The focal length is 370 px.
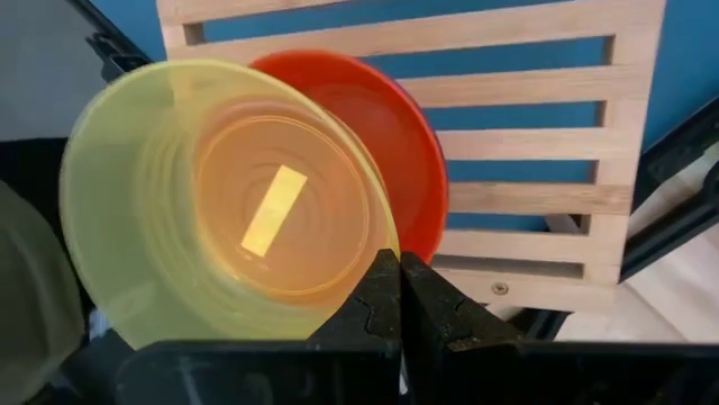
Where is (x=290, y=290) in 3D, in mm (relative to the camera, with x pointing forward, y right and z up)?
(157, -31, -36)

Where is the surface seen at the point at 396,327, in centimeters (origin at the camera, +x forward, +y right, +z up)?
(6.3, 0.6, -2.1)

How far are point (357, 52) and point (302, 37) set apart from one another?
32 mm

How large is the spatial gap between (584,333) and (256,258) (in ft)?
1.088

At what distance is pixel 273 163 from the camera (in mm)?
146

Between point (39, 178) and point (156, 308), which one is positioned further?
point (39, 178)

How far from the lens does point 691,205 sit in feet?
0.995

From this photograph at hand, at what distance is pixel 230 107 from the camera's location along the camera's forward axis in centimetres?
13.7

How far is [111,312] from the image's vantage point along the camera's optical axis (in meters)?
0.136

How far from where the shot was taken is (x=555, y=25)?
161mm

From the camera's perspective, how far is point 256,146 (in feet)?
0.477

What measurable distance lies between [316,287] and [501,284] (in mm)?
109

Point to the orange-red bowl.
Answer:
(382,142)

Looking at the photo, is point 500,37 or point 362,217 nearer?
point 362,217

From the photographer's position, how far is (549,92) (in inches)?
6.65

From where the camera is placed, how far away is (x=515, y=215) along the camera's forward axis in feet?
0.645

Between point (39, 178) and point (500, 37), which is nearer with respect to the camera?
point (500, 37)

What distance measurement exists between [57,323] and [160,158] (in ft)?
1.570
